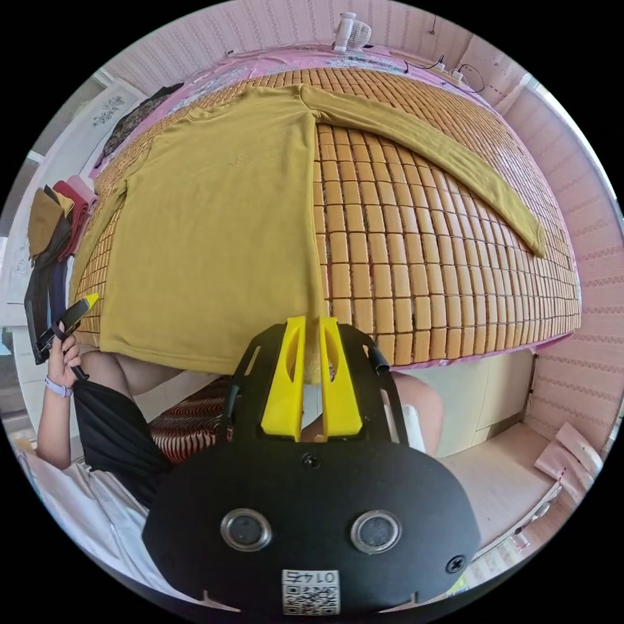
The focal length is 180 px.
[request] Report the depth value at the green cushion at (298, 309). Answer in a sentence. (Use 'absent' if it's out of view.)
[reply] absent
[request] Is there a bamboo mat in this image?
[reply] yep
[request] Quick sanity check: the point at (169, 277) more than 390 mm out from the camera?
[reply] nope
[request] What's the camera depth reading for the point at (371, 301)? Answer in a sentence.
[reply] In camera coordinates, the point at (371, 301) has a depth of 205 mm.
